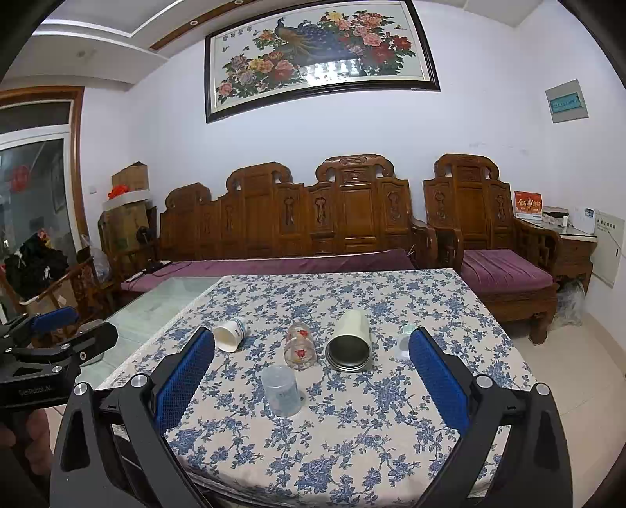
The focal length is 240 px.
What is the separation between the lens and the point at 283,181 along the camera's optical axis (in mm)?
1640

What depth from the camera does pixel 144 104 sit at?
1.670 m

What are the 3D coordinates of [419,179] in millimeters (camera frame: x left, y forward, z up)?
(-728, 1449, 566)

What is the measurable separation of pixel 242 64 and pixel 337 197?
140.2cm

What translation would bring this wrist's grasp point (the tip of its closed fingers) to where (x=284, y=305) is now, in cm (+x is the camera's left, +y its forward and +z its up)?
(8.6, 62.0, -9.6)

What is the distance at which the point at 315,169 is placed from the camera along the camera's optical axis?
158.9 cm

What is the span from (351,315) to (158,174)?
2.292 meters

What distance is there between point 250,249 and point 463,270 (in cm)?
139.9

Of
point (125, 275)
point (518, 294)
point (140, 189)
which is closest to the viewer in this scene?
point (518, 294)

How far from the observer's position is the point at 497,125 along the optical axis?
115.7 cm

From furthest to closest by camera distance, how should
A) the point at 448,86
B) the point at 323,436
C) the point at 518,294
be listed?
the point at 448,86
the point at 518,294
the point at 323,436

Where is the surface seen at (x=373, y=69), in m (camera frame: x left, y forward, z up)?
(-0.440, 1.252, 1.376)

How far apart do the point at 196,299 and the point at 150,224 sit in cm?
171.0

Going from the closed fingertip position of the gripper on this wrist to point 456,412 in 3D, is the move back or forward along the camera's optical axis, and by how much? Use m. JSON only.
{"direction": "back", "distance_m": 0.068}

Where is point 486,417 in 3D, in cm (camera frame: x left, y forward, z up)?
(-5.3, 4.7, -4.7)

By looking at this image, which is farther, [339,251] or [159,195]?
[159,195]

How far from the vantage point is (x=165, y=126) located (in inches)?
67.19

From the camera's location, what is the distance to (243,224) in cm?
173.5

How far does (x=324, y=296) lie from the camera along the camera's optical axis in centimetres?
78.2

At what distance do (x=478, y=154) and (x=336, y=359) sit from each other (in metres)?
1.696

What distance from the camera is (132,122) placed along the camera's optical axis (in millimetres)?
1754

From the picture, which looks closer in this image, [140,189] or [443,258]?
[443,258]

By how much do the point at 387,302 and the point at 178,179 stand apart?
79.82 inches

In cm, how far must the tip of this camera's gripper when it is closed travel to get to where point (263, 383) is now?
27.1

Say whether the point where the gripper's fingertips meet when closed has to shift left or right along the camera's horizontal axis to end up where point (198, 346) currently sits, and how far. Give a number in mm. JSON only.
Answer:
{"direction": "left", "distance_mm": 52}

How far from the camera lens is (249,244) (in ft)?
5.678

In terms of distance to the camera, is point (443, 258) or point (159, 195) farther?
point (159, 195)
